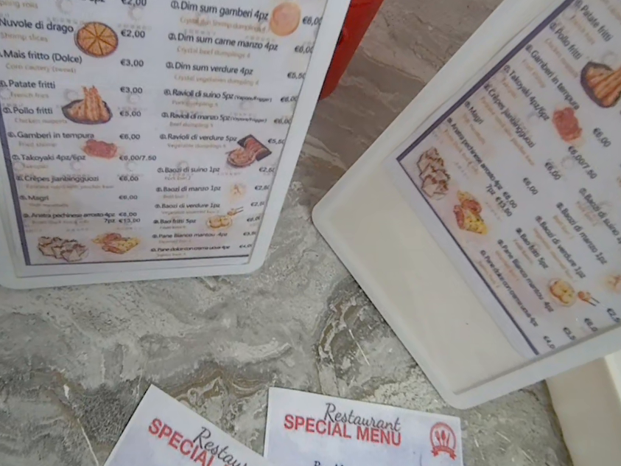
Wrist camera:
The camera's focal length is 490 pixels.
[INFO] depth to the surface at (389,38) (inches): 18.8
[INFO] sensor-to-surface at (141,9) distance (inches): 7.4
[INFO] the surface at (521,302) range from camera (inches): 11.6
[INFO] estimated depth of the surface at (29,385) (inches): 10.4
[INFO] range to the surface at (531,178) (inches): 10.6
